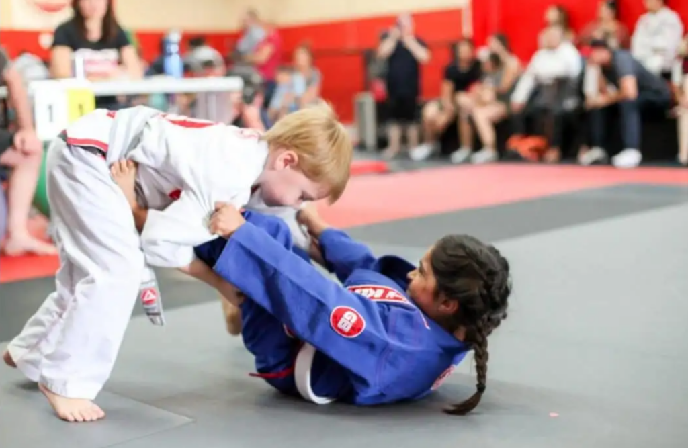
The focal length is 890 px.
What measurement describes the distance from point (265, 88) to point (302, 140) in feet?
29.8

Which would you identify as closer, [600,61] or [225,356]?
[225,356]

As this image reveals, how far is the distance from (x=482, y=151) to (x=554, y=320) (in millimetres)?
7854

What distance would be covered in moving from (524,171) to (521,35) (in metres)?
3.72

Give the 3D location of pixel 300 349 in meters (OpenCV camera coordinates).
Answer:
(-0.11, 0.31, 2.21)

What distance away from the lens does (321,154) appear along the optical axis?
2.20m

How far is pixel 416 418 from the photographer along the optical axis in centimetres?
207

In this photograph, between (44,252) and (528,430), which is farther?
(44,252)

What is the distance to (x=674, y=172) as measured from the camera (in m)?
7.98

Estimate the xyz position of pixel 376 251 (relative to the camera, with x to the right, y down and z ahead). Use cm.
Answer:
(16, 13, 434)

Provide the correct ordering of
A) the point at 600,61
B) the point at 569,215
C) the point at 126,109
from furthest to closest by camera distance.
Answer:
the point at 600,61 > the point at 569,215 > the point at 126,109

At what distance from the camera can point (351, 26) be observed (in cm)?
1392

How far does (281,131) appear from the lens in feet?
7.39

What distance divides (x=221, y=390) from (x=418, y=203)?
168 inches

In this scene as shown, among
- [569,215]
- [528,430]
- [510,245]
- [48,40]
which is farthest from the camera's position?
[48,40]

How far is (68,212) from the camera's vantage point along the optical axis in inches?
86.3

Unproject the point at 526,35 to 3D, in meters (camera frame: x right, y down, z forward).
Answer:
(2.41, -2.49, 11.81)

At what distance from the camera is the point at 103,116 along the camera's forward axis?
7.52ft

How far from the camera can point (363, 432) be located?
1968mm

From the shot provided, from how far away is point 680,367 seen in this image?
7.74ft

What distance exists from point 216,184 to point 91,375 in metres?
0.54

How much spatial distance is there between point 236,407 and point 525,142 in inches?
326

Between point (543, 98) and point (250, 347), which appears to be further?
point (543, 98)
